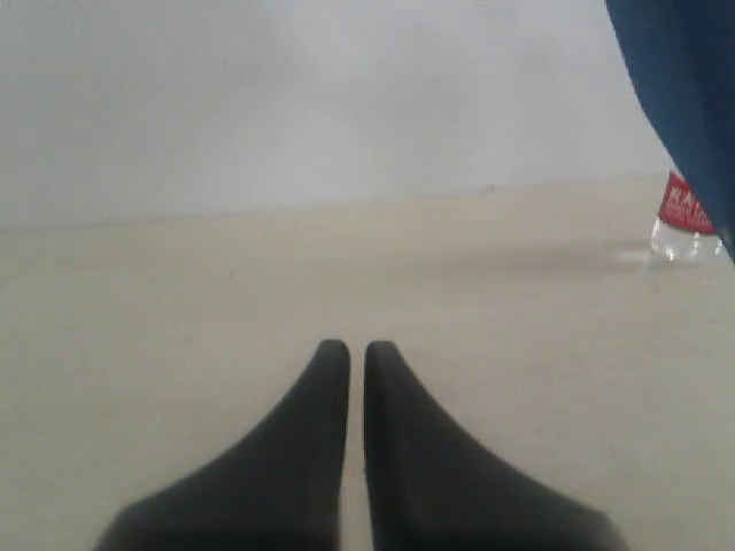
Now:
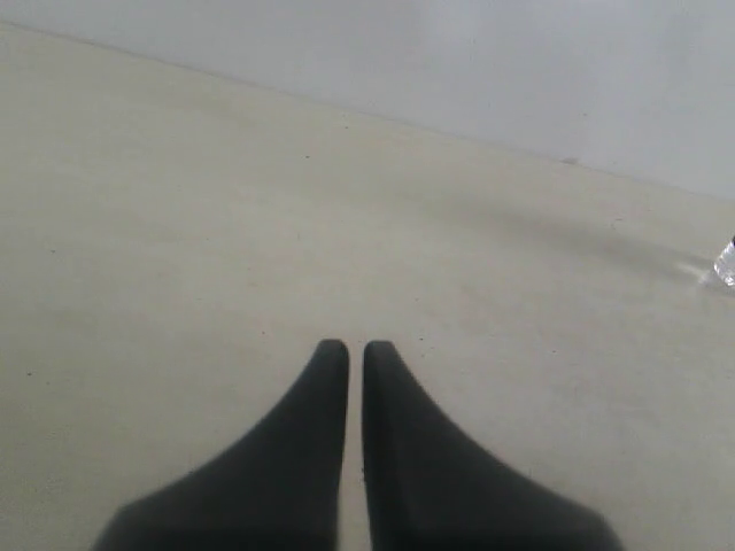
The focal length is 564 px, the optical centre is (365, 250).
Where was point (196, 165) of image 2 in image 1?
[122, 324]
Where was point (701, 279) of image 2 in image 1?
[644, 262]
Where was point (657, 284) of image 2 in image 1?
[604, 281]
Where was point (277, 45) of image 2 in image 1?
[174, 175]
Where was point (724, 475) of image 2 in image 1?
[726, 462]
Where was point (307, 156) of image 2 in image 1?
[233, 273]
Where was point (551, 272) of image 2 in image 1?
[500, 307]
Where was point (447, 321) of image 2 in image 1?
hidden
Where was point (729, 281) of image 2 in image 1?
[670, 255]
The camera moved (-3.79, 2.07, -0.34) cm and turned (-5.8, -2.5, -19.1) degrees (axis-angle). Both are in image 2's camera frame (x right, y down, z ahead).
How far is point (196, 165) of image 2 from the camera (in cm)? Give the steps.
Same point in image 1: (122, 324)
Lens distortion: small
With the camera's turn undone = (122, 324) rotated by (5.8, 2.5, 19.1) degrees = (149, 189)
Shift in x = 149 − 196 = -47 px
Pixels from centre = 149 − 365 = -216 px
Depth = (focal length × move right − pixels from centre × move ahead) / shift = (564 × (-3.79) − (-216) × (-0.34)) / (-47) = (-2137.56 − 73.44) / (-47) = -2211 / (-47) = 47.0 cm
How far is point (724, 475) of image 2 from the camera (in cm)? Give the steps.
Same point in image 1: (726, 462)
Lens distortion: small
With the camera's turn undone = (726, 462) rotated by (5.8, 2.5, 19.1) degrees = (665, 512)
Shift in x = 665 − 724 = -59 px
Pixels from centre = 665 − 365 = 300 px
Depth = (focal length × move right − pixels from centre × move ahead) / shift = (564 × (-3.79) − 300 × (-0.34)) / (-59) = (-2137.56 − (-102)) / (-59) = -2035.56 / (-59) = 34.5 cm
